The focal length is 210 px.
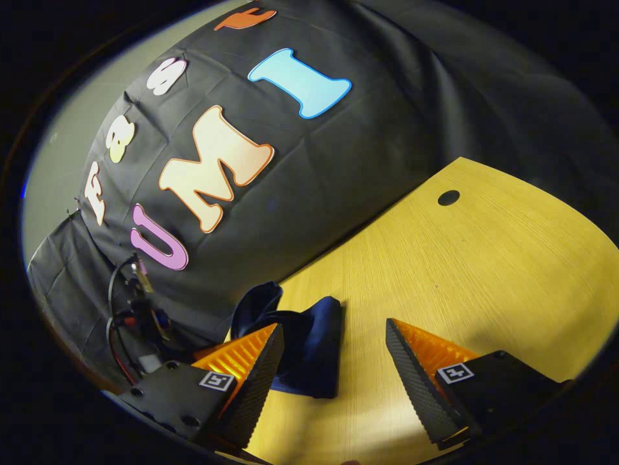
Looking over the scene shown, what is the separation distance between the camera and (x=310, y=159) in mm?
541

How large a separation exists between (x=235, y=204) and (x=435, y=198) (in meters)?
0.579

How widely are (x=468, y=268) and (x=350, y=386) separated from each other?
31.0 cm

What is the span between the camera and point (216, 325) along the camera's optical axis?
0.907 metres

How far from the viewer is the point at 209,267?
72.6 cm

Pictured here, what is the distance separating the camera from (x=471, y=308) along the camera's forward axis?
0.214 meters

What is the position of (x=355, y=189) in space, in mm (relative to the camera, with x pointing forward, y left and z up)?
(585, -133, 144)

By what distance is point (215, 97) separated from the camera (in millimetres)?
460

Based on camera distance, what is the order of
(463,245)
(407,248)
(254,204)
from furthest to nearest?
1. (254,204)
2. (407,248)
3. (463,245)

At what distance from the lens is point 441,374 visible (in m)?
0.056

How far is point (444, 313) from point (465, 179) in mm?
406

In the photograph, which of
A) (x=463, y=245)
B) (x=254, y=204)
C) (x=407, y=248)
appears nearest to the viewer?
(x=463, y=245)

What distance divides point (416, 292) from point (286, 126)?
1.815 ft

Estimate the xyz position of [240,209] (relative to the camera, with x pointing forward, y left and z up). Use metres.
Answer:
(0.615, 0.214, 0.080)

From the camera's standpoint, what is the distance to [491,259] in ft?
0.781

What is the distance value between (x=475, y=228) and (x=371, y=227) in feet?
1.107

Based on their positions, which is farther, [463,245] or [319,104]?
[319,104]

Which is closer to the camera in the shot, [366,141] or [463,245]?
[463,245]

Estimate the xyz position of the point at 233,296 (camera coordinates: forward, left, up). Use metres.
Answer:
(0.829, 0.339, -0.314)

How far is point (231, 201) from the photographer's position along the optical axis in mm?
603

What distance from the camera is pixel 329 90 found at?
439mm

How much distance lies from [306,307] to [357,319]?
21.5 cm
